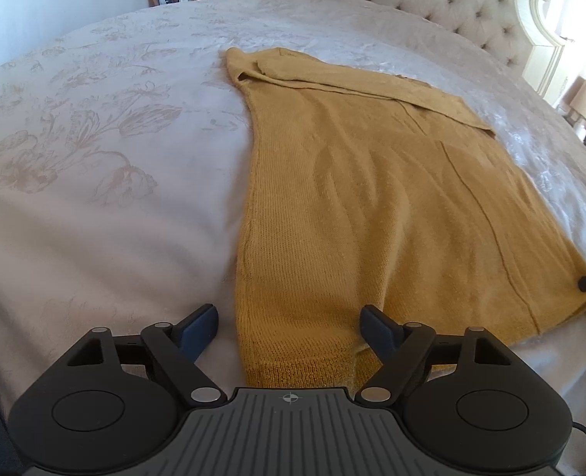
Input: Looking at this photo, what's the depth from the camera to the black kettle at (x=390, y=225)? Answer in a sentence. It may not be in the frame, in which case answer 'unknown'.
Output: unknown
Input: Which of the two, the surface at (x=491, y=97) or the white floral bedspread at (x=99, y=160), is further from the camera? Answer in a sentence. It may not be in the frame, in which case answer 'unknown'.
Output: It would be the surface at (x=491, y=97).
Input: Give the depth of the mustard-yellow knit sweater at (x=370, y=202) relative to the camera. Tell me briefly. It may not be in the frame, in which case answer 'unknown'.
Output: Somewhere near 19.3 cm.
